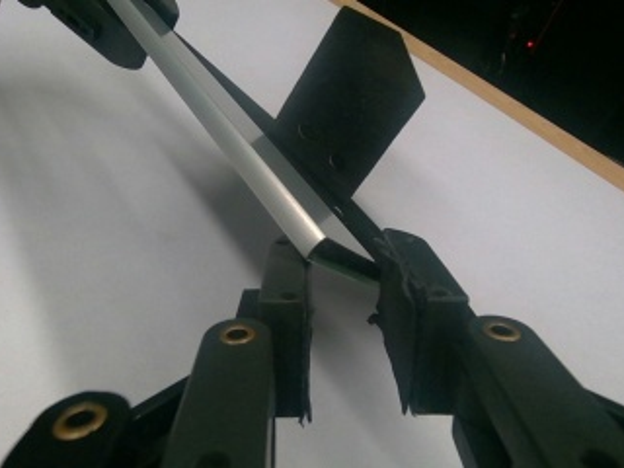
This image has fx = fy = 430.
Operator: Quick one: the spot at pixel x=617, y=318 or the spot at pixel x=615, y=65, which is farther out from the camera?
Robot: spot at pixel x=615, y=65
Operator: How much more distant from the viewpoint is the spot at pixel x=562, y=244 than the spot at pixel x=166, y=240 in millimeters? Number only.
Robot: 73
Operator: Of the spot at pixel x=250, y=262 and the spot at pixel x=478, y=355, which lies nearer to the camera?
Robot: spot at pixel x=478, y=355
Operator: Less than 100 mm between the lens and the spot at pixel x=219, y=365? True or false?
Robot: True.
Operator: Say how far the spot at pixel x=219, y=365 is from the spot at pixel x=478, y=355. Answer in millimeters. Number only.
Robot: 39
